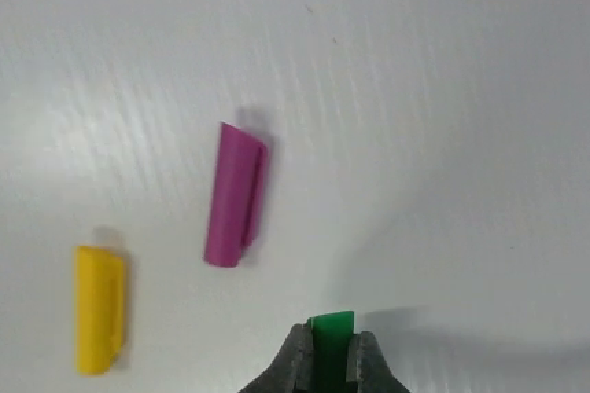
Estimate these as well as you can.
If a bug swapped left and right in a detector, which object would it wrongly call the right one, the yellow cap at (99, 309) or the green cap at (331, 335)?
The yellow cap.
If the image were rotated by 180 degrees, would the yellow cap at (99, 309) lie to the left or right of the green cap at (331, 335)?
Right.
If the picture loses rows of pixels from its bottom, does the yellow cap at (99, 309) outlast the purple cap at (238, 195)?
No.
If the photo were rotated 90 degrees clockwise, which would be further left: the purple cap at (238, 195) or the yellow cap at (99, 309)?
The yellow cap.
